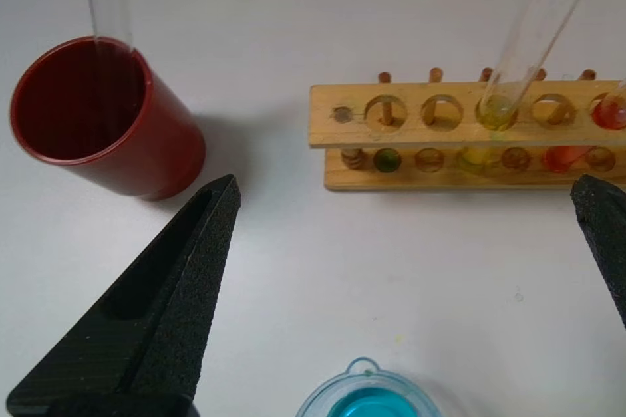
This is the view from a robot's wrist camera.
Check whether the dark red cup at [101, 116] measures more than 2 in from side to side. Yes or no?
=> yes
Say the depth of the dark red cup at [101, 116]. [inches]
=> Around 11.7 in.
